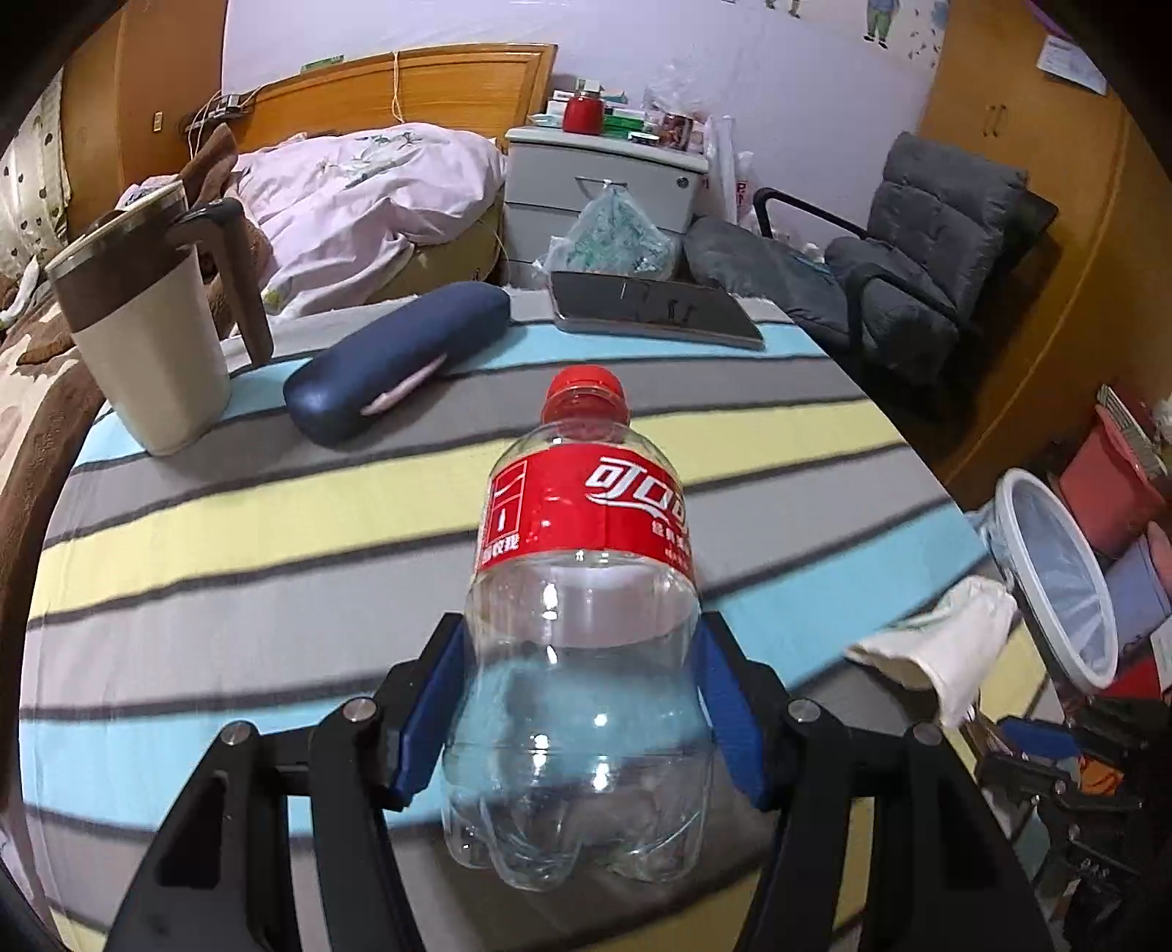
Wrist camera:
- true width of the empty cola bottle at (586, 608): 5.4 centimeters
